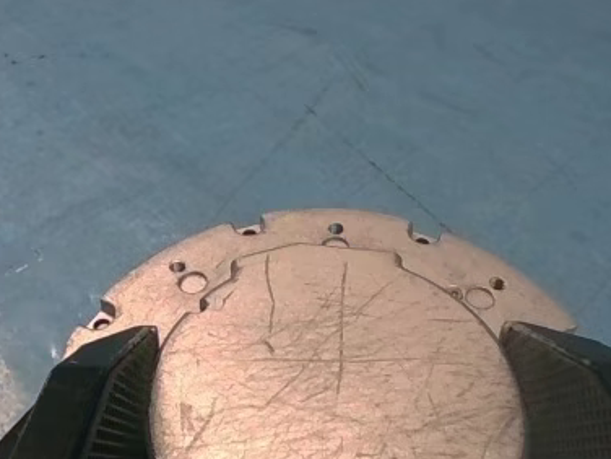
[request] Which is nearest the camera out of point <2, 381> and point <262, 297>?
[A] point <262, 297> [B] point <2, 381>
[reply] A
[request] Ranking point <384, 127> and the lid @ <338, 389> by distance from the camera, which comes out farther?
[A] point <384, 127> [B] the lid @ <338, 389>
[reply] A
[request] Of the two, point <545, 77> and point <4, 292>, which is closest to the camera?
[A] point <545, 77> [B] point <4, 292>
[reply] B
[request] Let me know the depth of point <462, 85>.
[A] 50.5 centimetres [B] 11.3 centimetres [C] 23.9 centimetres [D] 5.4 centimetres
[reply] C
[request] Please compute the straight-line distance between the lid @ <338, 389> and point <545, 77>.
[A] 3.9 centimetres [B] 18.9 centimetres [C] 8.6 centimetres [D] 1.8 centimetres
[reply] B
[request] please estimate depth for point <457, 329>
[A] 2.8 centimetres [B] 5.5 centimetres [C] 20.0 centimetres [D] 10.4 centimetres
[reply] D
